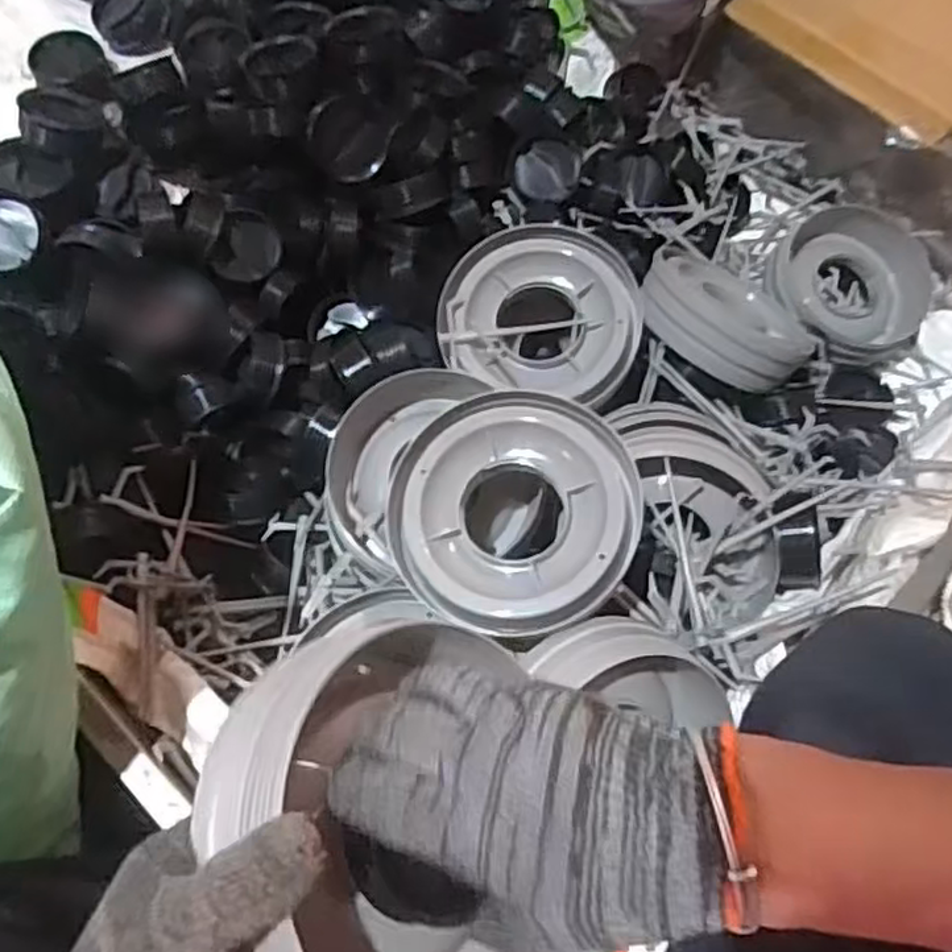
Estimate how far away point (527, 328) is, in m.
0.685
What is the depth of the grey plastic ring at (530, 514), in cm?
57.4
